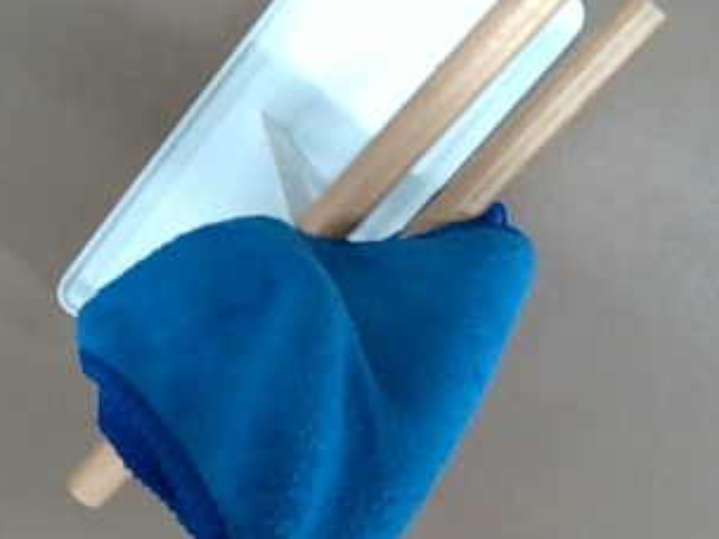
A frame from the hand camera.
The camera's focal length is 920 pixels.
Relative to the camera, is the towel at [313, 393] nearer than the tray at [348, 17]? Yes
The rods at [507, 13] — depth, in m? 0.261
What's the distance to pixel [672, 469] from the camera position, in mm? 516
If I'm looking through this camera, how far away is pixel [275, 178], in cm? 39.9
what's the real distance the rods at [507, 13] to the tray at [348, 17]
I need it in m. 0.131
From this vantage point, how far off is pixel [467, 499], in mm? 497
